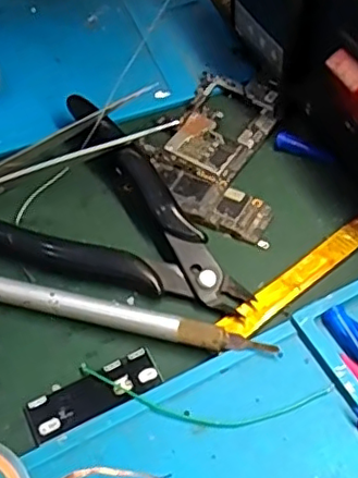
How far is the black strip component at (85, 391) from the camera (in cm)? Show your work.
Edges: (29, 427), (156, 365)
True size ≈ 4.6 cm
Size in pixels = √((156 − 29)² + (427 − 365)²) = 141 px
Focal length ≈ 650 px
Depth = focal length × true size ÷ size in pixels = 650 × 4.6 ÷ 141 = 21.2 cm
